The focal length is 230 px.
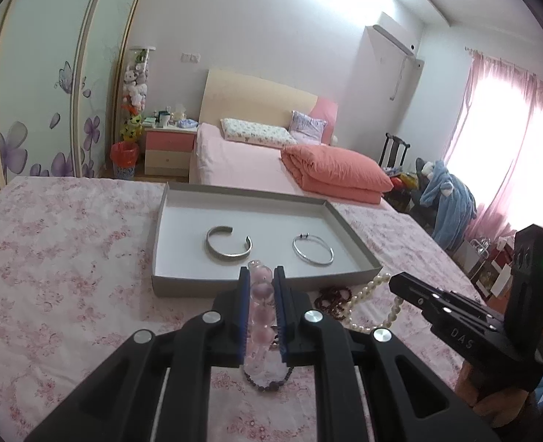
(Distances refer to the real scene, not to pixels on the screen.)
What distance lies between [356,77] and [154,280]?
2960 millimetres

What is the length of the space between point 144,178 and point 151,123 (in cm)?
50.4

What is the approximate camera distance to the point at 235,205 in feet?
1.353

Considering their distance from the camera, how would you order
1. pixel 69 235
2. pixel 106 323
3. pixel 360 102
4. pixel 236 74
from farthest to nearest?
1. pixel 360 102
2. pixel 236 74
3. pixel 69 235
4. pixel 106 323

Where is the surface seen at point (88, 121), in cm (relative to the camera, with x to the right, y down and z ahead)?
(-135.0, -74.2, 113.6)

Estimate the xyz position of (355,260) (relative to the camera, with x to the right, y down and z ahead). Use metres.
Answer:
(0.151, 0.070, 0.383)

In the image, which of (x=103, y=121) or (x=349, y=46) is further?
(x=349, y=46)

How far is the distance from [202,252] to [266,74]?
2266 mm

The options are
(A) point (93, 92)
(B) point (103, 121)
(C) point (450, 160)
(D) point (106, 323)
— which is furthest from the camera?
(C) point (450, 160)

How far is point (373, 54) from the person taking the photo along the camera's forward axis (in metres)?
2.065

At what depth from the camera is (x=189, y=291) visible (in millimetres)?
225

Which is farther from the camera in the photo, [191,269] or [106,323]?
[191,269]

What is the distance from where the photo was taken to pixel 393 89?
244.3 centimetres

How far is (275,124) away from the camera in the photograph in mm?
2245

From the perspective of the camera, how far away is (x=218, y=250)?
31.1 cm

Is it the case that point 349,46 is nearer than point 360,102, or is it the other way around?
point 349,46

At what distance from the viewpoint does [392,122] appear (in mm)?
2764

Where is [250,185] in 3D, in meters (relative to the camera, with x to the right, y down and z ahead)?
(-0.113, -0.198, 1.235)

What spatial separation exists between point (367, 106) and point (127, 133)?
2.811 meters

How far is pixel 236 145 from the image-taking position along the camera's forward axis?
1719 mm

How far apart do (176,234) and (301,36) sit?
249.1 cm

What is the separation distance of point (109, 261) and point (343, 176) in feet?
4.375

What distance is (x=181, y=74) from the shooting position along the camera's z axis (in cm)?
170.1
